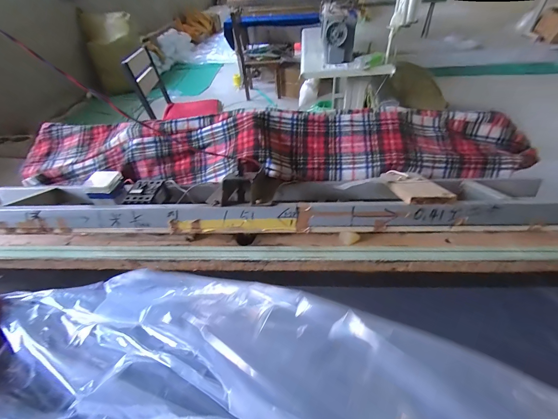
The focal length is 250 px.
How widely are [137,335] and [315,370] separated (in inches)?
11.11

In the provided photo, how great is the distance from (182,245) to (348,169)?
415mm

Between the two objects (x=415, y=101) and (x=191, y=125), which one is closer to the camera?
(x=191, y=125)

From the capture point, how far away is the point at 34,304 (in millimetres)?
493

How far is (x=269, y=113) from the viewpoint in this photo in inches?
24.55

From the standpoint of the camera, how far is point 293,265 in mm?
498

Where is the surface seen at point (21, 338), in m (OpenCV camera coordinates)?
(-0.426, 0.213, 0.415)

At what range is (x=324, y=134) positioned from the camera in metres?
0.626

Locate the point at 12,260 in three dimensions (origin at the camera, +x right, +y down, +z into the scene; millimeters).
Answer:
(-595, 113, 561)

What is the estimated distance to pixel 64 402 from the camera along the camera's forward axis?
37.6 cm

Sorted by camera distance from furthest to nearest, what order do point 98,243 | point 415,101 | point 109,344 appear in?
point 415,101
point 98,243
point 109,344

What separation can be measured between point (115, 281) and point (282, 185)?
368 mm

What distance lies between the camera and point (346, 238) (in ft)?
1.648

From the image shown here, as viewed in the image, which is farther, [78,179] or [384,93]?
[384,93]

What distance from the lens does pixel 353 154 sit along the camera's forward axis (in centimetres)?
60.4

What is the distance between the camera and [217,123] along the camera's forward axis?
63.2cm

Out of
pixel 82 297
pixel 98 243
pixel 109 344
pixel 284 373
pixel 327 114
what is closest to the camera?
pixel 284 373

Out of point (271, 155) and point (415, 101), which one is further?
point (415, 101)

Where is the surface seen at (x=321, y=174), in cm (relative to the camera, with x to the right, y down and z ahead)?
(10.5, -8.5, 61.3)

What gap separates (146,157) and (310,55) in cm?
170.8

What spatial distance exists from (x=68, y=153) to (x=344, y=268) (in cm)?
77.6

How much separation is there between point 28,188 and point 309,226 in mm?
748

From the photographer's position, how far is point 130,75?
1.514m
